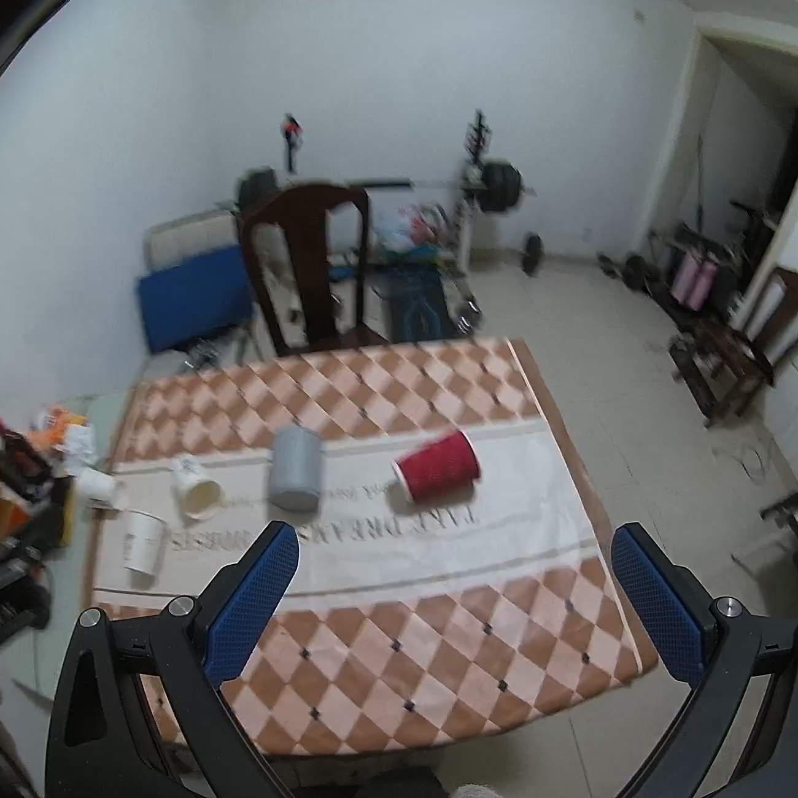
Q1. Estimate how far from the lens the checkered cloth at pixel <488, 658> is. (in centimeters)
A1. 41 cm.

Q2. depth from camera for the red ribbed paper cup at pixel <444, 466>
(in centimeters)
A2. 52 cm from the camera.

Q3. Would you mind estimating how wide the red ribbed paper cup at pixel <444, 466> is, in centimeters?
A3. Maybe 7 cm.

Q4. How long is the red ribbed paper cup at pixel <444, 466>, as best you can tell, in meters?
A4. Estimated 0.11 m.

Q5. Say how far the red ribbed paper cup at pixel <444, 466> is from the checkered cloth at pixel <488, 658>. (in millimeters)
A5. It comes to 270 mm.

